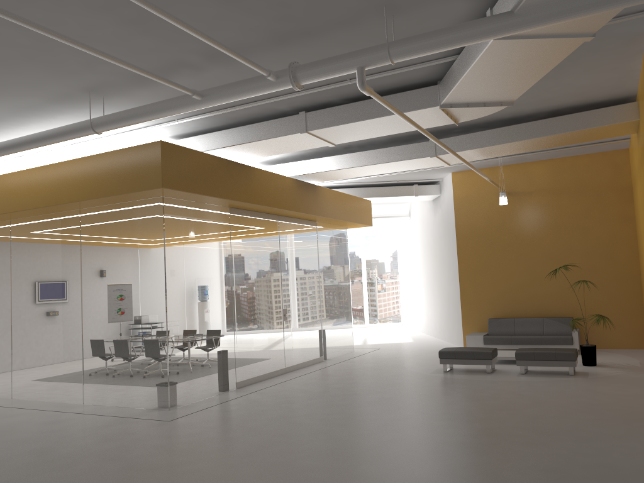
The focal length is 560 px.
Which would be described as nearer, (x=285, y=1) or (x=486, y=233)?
(x=285, y=1)

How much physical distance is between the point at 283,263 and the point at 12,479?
688cm

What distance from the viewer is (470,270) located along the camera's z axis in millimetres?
14109

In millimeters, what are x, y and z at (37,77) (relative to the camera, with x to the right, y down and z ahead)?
(-3491, -2017, 6841)

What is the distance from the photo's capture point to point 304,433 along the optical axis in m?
6.78

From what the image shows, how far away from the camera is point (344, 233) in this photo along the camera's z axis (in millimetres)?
14620

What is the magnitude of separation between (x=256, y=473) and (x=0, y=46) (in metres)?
5.19

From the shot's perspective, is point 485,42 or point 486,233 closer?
point 485,42

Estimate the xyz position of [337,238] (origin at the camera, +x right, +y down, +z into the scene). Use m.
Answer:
(0.39, -0.09, 14.21)

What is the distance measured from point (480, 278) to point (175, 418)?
8.72 metres

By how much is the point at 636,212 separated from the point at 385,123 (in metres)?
7.06

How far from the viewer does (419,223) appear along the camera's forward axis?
1834cm

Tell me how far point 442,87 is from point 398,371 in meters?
5.83

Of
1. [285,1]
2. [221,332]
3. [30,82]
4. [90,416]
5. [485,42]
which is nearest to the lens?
[285,1]

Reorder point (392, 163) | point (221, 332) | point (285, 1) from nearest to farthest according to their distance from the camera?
point (285, 1), point (221, 332), point (392, 163)

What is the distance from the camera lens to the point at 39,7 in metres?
5.21

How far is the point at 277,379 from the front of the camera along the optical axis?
10783 millimetres

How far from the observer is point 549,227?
43.6 feet

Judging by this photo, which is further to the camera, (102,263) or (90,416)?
(102,263)

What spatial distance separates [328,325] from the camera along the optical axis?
1339 cm

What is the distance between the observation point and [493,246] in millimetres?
13875

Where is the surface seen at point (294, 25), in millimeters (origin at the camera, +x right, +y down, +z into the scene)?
(-293, -2259, 5833)

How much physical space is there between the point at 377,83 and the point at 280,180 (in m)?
3.78
